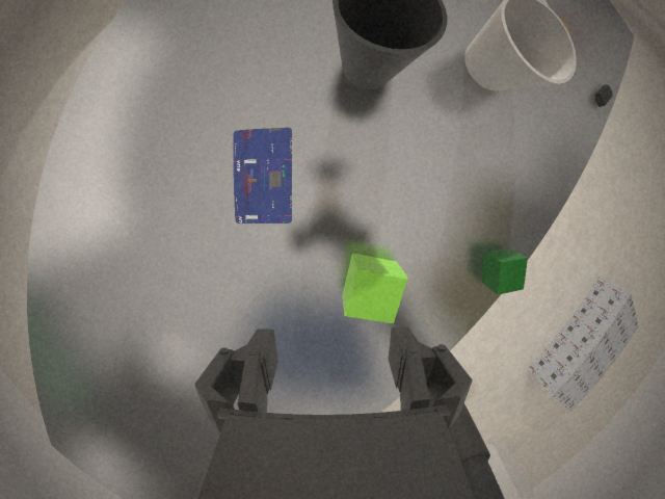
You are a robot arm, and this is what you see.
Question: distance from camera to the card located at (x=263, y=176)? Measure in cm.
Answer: 23.6

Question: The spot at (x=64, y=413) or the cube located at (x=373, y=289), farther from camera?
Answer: spot at (x=64, y=413)

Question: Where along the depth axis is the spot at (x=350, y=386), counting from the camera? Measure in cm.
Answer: 30.3

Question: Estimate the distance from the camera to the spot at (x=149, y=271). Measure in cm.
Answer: 26.0

